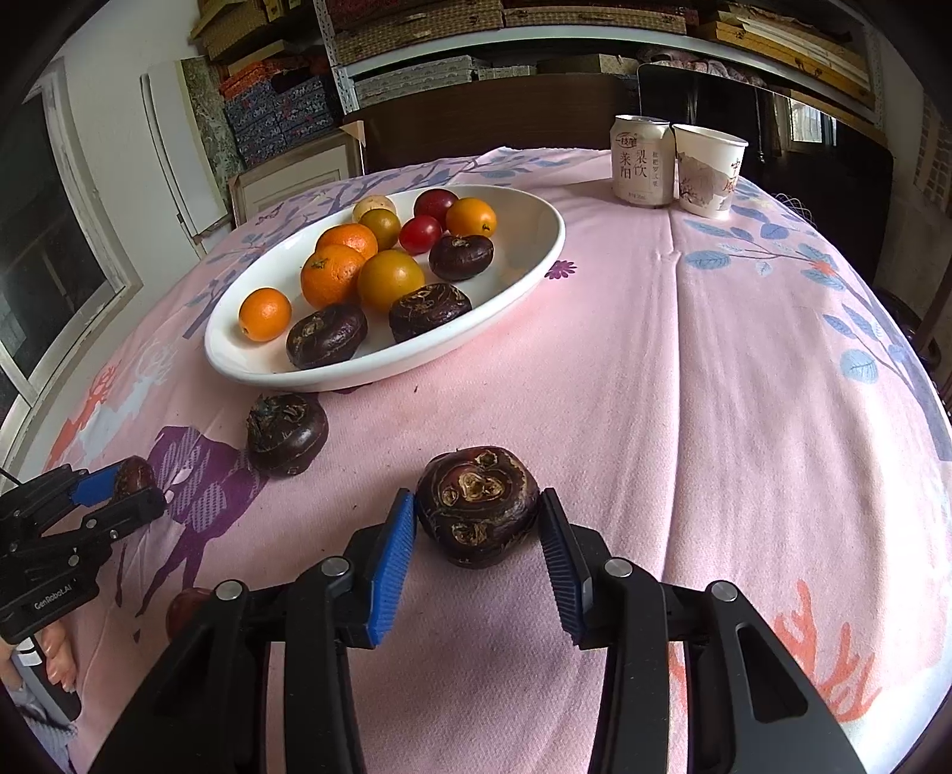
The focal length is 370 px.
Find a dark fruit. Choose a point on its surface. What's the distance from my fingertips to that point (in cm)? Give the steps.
Where the fingertips would meet: pixel (481, 507), depth ≈ 12.9 cm
Dark fruit: pixel (477, 495), depth ≈ 11.4 cm
Forward = object depth - fingertip depth = 11.4 - 12.9 = -1.5 cm
Right of the fingertips ≈ -0.1 cm
Down from the fingertips ≈ -0.8 cm
Straight-line distance = √(forward² + right² + down²) = √((-1.5)² + (-0.1)² + (-0.8)²) = 1.7 cm
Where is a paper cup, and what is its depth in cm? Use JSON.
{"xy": [708, 157], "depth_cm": 21.5}
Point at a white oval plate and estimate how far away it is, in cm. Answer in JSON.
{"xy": [530, 234], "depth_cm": 23.0}
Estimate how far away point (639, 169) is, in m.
0.265
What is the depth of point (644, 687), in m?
0.041
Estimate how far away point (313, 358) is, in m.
0.170
